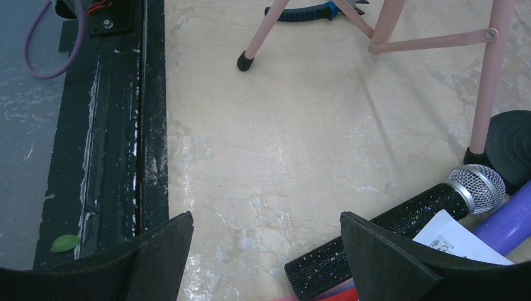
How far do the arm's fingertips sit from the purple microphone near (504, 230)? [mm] 244 millimeters, roughly.
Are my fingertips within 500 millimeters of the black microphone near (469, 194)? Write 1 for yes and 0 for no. 1
